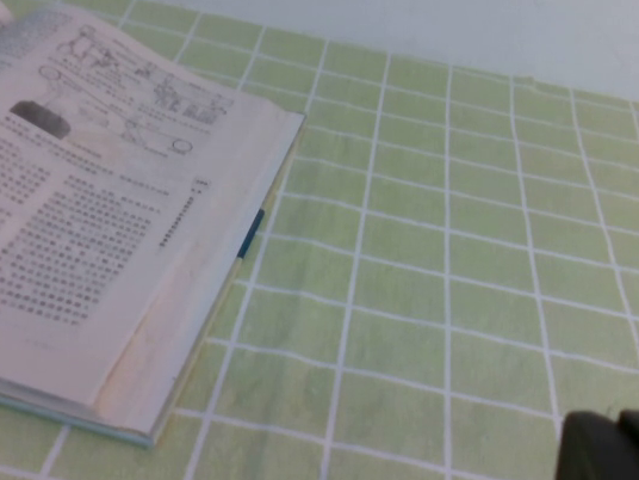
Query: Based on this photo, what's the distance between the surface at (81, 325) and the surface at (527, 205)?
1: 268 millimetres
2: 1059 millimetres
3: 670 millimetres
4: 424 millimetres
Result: 1
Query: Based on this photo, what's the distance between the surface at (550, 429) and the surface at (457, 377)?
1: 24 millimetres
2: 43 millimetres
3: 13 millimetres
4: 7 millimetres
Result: 2
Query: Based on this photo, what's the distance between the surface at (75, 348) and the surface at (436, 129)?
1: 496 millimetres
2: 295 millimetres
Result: 2
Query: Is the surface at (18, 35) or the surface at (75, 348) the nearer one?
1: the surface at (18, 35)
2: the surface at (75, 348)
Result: 2
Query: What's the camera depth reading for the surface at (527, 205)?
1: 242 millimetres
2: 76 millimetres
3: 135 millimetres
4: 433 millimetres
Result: 4
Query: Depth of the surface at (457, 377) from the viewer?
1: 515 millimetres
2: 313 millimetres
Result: 2
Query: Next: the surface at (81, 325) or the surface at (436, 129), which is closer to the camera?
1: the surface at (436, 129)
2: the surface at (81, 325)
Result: 2
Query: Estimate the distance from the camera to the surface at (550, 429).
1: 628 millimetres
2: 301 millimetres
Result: 2
